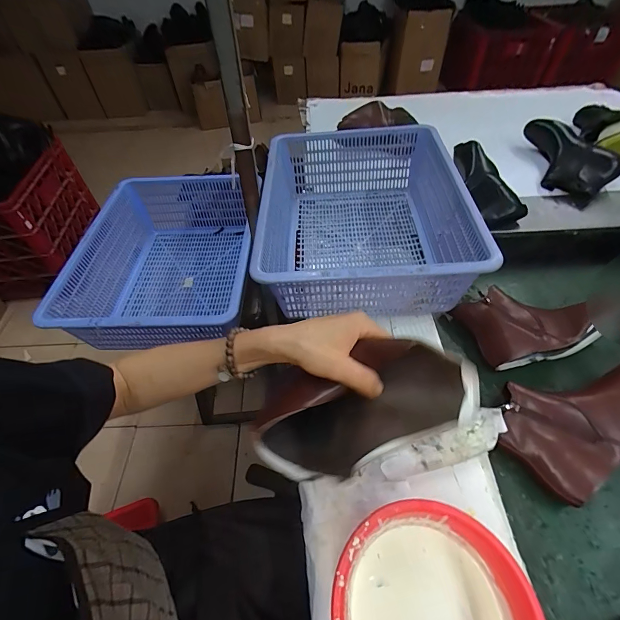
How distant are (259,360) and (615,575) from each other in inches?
19.98

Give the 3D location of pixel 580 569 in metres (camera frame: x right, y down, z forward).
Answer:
(0.335, 0.321, 0.417)

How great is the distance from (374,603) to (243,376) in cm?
28.1

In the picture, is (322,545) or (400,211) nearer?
(322,545)

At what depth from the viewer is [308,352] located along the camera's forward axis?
322 millimetres

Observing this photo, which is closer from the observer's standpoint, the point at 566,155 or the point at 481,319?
the point at 481,319

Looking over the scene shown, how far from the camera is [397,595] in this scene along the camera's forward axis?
0.37 m

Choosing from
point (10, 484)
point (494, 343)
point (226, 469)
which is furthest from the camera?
point (226, 469)

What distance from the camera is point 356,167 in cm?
82.1

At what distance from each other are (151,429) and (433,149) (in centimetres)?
131.6

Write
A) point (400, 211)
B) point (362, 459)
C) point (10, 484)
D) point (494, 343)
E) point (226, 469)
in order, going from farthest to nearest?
point (226, 469) → point (400, 211) → point (494, 343) → point (362, 459) → point (10, 484)

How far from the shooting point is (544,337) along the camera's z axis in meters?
0.56

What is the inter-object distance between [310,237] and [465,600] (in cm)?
65.9

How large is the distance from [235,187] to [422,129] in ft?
1.54

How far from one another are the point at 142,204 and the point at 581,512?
109.3 cm

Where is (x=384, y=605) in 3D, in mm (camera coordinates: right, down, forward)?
(80, 317, 362)

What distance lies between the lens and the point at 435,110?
1236 millimetres

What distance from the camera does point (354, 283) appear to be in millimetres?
523

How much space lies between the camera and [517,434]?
0.49 m

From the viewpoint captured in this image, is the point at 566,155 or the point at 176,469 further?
the point at 176,469

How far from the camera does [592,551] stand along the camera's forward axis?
0.43 meters

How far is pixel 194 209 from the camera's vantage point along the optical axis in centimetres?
92.1

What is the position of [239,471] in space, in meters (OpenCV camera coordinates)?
(-0.249, 0.573, 1.193)
